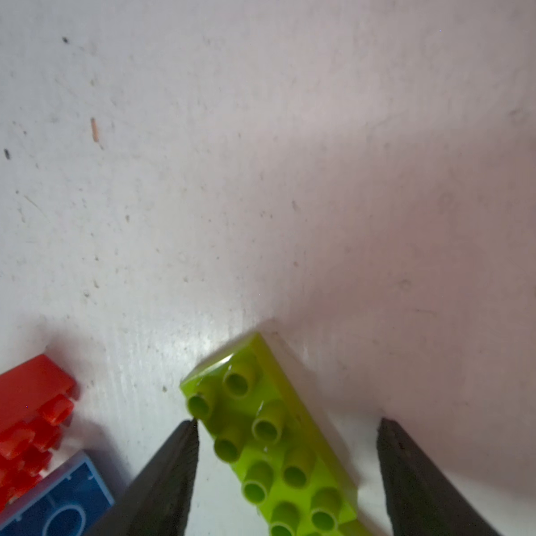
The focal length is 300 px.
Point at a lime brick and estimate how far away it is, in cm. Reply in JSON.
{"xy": [275, 445], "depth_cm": 9.4}
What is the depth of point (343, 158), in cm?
8.3
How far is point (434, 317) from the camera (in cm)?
8.6
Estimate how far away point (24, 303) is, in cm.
12.3
